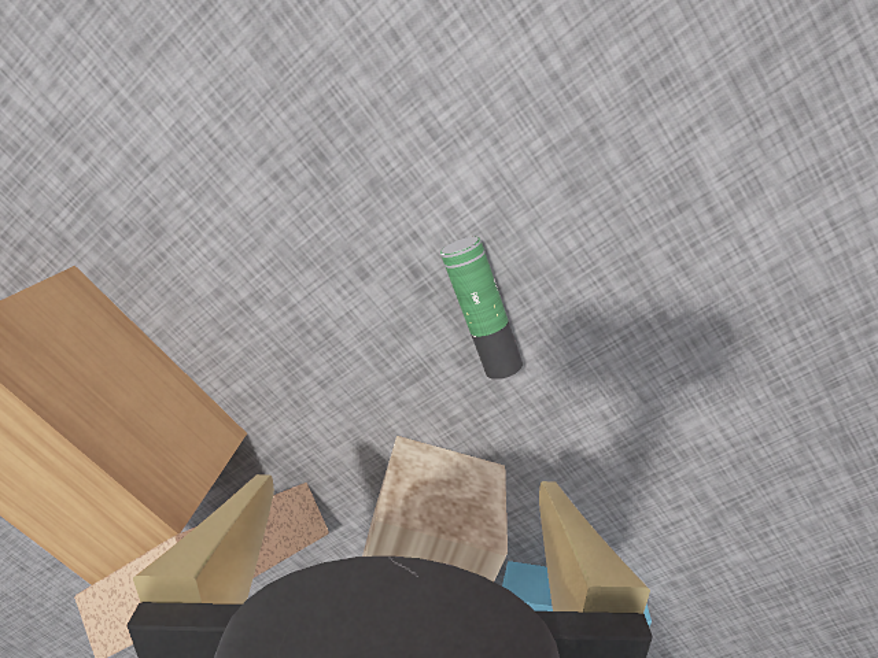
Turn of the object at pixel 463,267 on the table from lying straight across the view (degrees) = 70 degrees
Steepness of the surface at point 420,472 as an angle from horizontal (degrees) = 90 degrees
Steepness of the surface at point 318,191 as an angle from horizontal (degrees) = 0 degrees
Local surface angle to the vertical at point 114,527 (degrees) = 90 degrees
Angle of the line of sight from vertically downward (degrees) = 26 degrees
